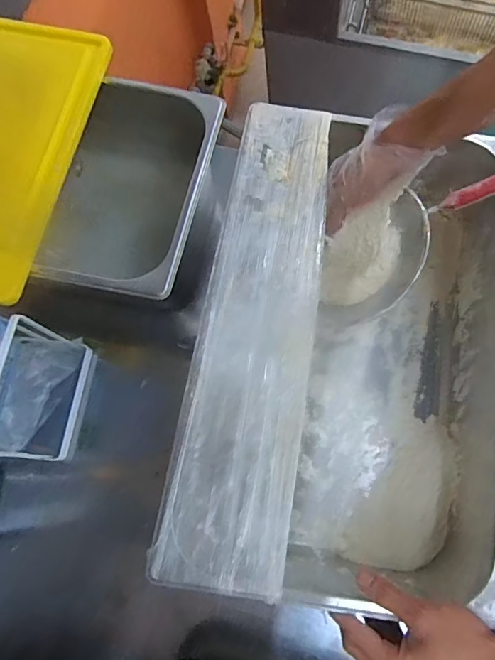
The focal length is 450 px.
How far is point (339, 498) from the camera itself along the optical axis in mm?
537

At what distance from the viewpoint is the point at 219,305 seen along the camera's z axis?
1.559 ft

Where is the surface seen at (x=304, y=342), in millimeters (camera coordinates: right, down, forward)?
(63, 15, 445)

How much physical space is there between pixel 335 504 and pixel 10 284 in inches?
17.30

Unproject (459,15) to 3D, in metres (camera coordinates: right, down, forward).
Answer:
(0.410, -0.590, 0.814)

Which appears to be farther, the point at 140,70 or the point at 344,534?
the point at 140,70

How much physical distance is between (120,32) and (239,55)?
0.431 meters

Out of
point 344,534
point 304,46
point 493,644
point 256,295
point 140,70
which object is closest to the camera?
point 493,644

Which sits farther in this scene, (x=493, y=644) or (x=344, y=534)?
(x=344, y=534)

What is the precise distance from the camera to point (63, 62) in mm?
583

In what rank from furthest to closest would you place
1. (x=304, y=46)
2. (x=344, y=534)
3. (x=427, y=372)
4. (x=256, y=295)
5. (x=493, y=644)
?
(x=304, y=46)
(x=427, y=372)
(x=344, y=534)
(x=256, y=295)
(x=493, y=644)

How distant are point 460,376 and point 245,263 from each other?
0.298 m

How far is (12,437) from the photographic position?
603mm

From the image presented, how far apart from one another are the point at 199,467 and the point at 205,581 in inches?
3.90

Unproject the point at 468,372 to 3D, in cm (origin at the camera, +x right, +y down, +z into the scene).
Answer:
(27.0, 5.4, 50.1)

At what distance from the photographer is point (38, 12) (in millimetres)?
1466

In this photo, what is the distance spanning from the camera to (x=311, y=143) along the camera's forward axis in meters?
0.524

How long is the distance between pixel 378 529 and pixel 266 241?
1.195ft

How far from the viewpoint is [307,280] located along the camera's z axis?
46.7 cm

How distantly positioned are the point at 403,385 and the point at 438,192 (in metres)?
0.272

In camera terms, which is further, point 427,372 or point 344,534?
point 427,372

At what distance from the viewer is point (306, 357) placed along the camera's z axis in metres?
0.442

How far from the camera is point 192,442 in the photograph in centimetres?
43.9
